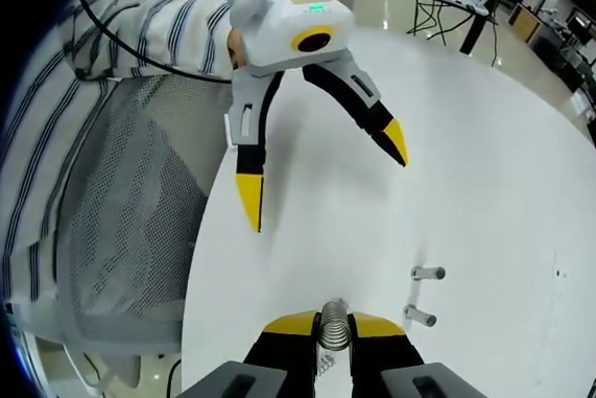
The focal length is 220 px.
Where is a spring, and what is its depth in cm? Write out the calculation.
Location: (334, 327)
Endpoints: (320, 325), (348, 325)
Size in the image = 348 − 320 = 28 px
Actual size ≈ 1.4 cm
Depth = focal length × actual size / size in the image = 220 × 1.4 / 28 = 11.0 cm
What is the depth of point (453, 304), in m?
0.226
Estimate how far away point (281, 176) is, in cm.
26.4
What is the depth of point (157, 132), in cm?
20.6
